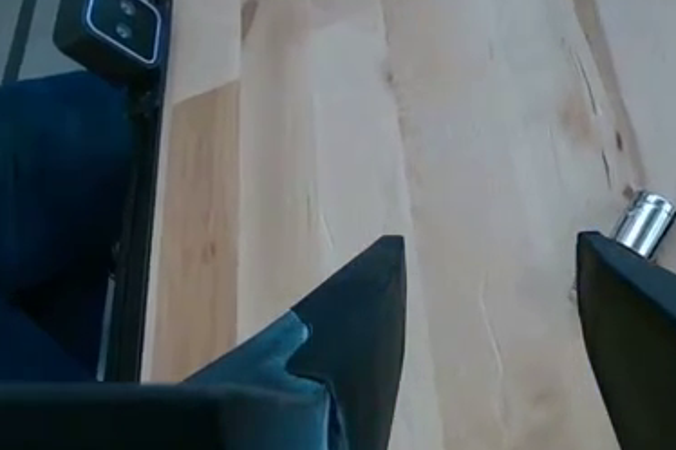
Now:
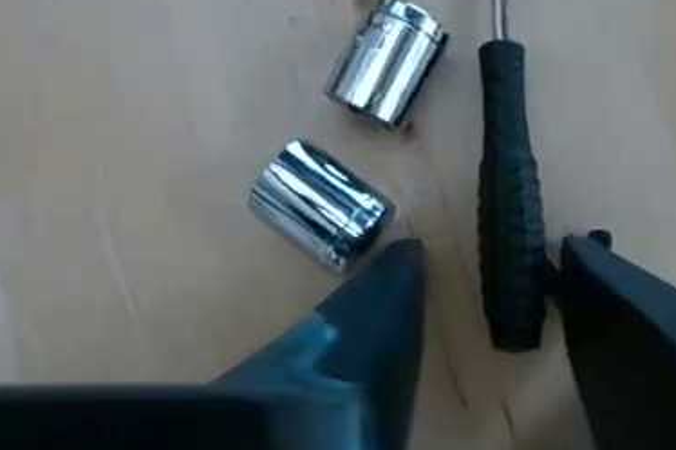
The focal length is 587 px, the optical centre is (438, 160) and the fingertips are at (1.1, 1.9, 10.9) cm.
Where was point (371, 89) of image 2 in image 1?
[634, 240]
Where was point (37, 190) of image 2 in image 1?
[453, 282]
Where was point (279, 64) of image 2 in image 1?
[581, 224]
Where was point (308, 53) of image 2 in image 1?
[597, 219]
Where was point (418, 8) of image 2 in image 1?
[662, 198]
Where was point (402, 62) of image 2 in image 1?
[651, 226]
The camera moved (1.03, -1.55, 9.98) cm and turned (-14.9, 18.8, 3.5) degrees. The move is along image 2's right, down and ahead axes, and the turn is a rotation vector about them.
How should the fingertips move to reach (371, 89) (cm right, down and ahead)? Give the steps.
In image 1: (634, 240)
Lens distortion: small
With the camera's turn undone = (634, 240) rotated by (14.9, -18.8, -3.5) degrees = (433, 79)
Shift in x = 433 - 371 = 62 px
Pixels from centre = 433 - 438 = -5 px
Depth = (focal length × move right - pixels from centre × move ahead) / shift = (587 × 1.03 - (-5) × 9.98) / 62 = (604.61 - (-49.9)) / 62 = 654.51 / 62 = 10.6 cm
Right of the camera = (x - centre x) × depth / focal length = (371 - 438) × 10.6 / 587 = -1.2 cm
Down from the camera = (y - centre y) × depth / focal length = (89 - 160) × 10.6 / 587 = -1.3 cm
From the fingertips = (right, down, depth) - fingertips = (-1.2, -1.3, 10.6) - (1.1, 1.9, 10.9) = (-2.3, -3.2, -0.3) cm
Would closing now pinch that exact spot? no
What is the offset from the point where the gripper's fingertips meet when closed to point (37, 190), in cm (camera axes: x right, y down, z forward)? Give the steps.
In image 1: (453, 282)
Lens distortion: small
With the camera's turn undone = (453, 282) rotated by (14.9, -18.8, -3.5) degrees = (258, 133)
Shift in x = 258 - 37 = 221 px
Pixels from centre = 258 - 438 = -180 px
Depth = (focal length × move right - pixels from centre × move ahead) / shift = (587 × 1.03 - (-180) × 9.98) / 221 = (604.61 - (-1796.4)) / 221 = 2401.01 / 221 = 10.9 cm
Right of the camera = (x - centre x) × depth / focal length = (37 - 438) × 10.9 / 587 = -7.4 cm
Down from the camera = (y - centre y) × depth / focal length = (190 - 160) × 10.9 / 587 = 0.6 cm
From the fingertips = (right, down, depth) - fingertips = (-7.4, 0.6, 10.9) - (1.1, 1.9, 10.9) = (-8.5, -1.3, 0.0) cm
Would closing now pinch that exact spot? no
